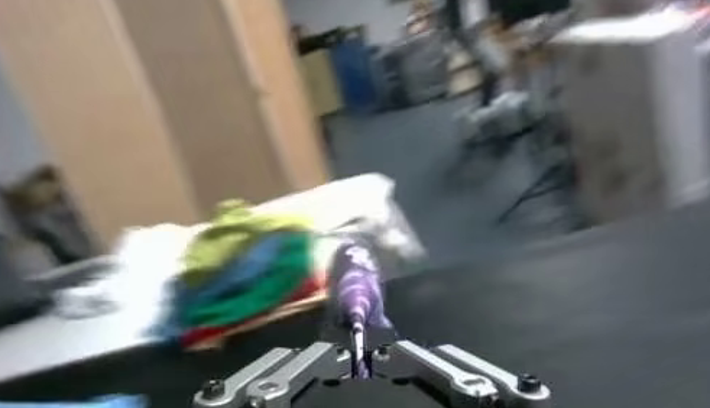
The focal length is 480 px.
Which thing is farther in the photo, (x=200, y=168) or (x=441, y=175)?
(x=441, y=175)

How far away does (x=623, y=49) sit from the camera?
133.1 cm

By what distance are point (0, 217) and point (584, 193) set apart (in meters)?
3.96

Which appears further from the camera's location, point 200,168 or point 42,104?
point 200,168

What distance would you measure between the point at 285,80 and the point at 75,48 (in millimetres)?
936

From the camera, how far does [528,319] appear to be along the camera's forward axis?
0.51 metres

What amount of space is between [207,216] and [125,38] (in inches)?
34.32

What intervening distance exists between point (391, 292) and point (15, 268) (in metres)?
0.86

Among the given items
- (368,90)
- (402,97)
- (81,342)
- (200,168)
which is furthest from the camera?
(368,90)

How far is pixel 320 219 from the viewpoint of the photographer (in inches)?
40.05

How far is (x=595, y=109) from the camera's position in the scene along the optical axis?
1.64m

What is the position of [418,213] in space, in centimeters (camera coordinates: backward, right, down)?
(-298.6, 39.3, 6.1)

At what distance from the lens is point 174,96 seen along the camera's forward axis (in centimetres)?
213.3

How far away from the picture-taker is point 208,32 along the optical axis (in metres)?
2.01

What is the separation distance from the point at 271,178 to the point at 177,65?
640 mm

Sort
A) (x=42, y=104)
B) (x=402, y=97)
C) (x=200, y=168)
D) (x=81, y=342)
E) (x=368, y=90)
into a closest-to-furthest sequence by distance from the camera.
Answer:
(x=81, y=342) → (x=42, y=104) → (x=200, y=168) → (x=402, y=97) → (x=368, y=90)

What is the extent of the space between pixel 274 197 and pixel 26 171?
2786 mm

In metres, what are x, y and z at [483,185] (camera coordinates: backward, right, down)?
(-3.037, 0.809, -0.111)

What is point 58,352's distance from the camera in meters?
0.83

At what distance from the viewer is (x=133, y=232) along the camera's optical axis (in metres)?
1.06

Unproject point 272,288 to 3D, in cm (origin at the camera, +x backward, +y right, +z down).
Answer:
(-68.8, -12.1, 12.4)

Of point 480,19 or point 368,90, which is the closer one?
point 480,19

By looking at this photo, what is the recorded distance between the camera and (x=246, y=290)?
70.1 centimetres
